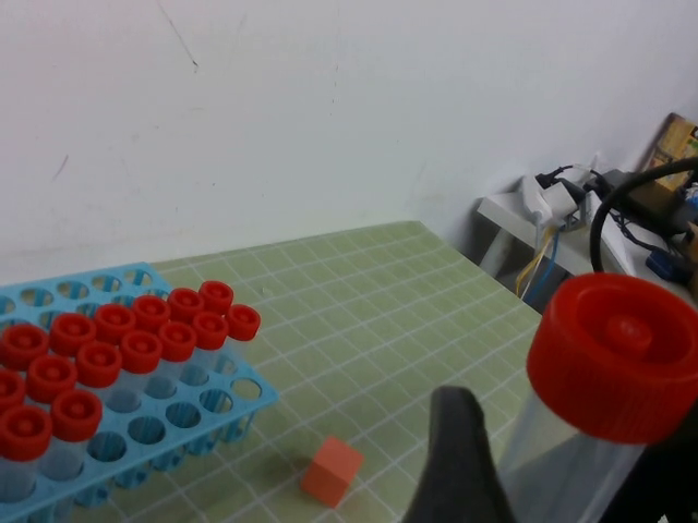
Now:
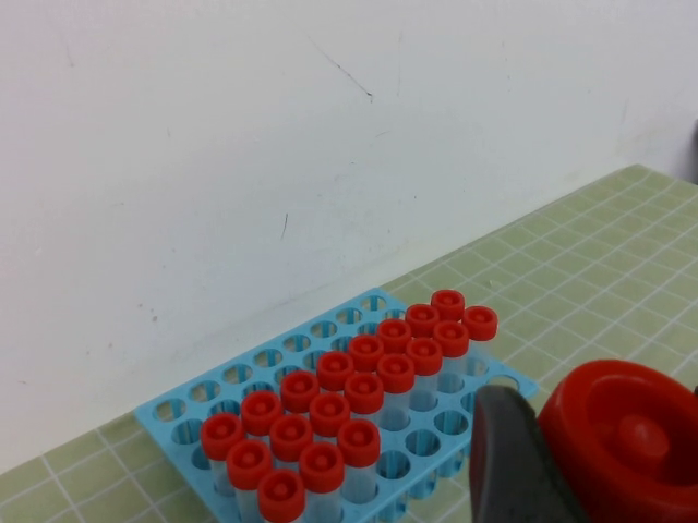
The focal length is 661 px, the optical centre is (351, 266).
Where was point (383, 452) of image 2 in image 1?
[100, 431]
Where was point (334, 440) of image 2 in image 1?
[47, 407]
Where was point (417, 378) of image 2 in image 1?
[161, 362]
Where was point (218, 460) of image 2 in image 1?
out of view
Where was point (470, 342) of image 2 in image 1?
[227, 339]
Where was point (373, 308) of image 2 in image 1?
[136, 282]
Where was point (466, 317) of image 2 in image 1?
[230, 313]
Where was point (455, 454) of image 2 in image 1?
[177, 448]
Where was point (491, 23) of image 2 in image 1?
[331, 44]
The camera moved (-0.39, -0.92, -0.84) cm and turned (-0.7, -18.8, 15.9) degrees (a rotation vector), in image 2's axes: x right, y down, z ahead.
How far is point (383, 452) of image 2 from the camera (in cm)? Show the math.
Same point in image 1: (100, 431)
Lens distortion: small
Without the rotation = (100, 431) rotated by (0.7, 18.8, -15.9) degrees = (375, 444)
Shift in x = 375 - 383 = -8 px, too small to triangulate
Estimated depth: about 48.9 cm
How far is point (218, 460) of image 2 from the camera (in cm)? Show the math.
Same point in image 1: out of view, so can't triangulate
Estimated depth: about 45.7 cm
